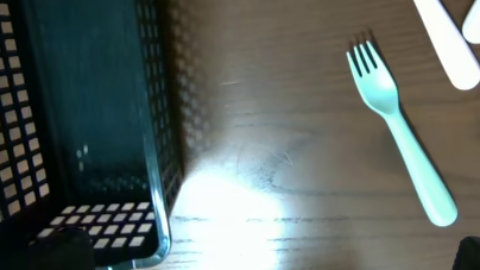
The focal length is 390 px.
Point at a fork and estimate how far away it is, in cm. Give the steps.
Location: (374, 81)
Endpoints: (355, 45), (445, 225)
Size in the image = sqrt((445 - 355)**2 + (225 - 45)**2) = 201 px
Physical size ~ 15.7 cm
Distance = focal length * physical size / size in the image = 390 * 15.7 / 201 = 30.5 cm
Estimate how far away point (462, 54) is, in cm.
27.2
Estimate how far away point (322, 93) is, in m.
0.291
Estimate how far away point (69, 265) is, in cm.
8.8
